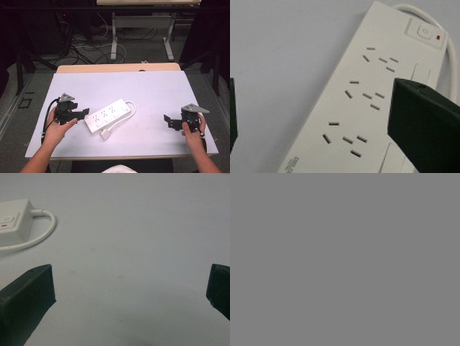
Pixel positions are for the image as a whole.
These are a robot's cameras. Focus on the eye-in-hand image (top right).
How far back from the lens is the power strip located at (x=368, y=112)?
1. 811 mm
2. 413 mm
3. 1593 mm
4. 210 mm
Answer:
4
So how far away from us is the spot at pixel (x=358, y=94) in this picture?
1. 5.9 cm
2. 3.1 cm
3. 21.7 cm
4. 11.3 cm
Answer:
3
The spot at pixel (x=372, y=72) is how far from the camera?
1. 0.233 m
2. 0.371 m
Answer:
1
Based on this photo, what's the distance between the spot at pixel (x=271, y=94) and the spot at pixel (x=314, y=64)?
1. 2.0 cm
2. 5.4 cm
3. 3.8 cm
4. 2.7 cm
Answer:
2
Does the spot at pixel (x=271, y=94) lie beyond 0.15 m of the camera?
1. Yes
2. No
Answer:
1
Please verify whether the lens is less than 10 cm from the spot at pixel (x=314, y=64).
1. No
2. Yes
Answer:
1
